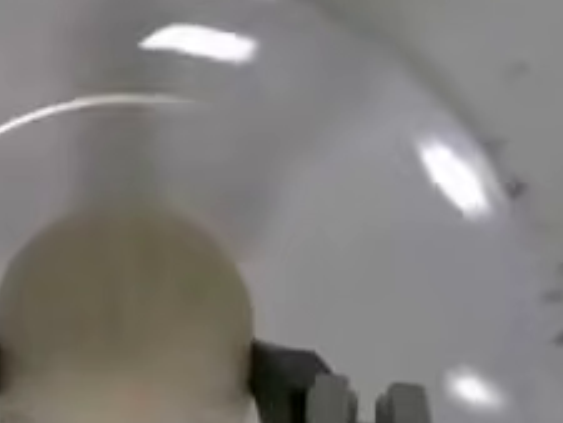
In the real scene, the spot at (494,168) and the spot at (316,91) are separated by 8.9 centimetres, point to point.
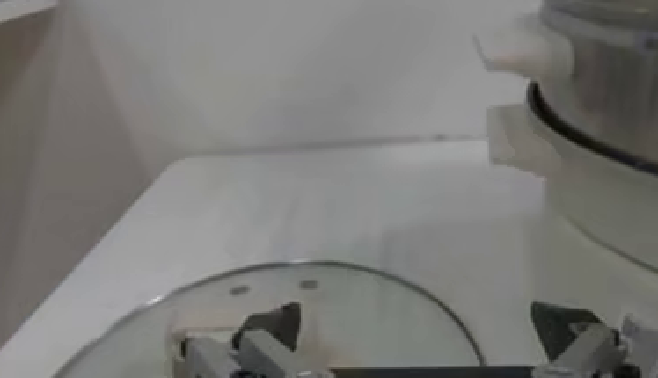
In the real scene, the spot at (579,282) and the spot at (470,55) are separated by 37.6 centimetres, point to point.
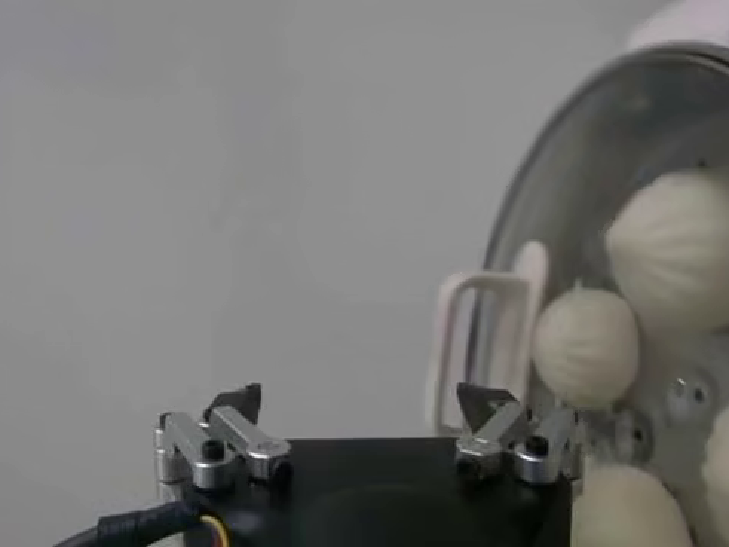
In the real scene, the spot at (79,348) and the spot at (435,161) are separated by 45.5 centimetres, point to point.
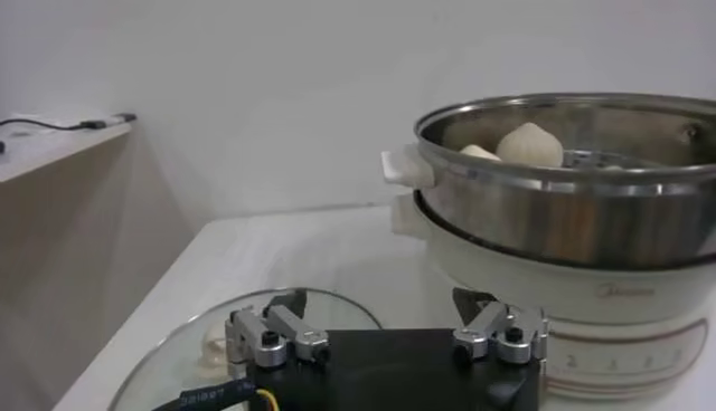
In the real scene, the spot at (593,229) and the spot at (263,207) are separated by 60.3 centimetres, point to point.
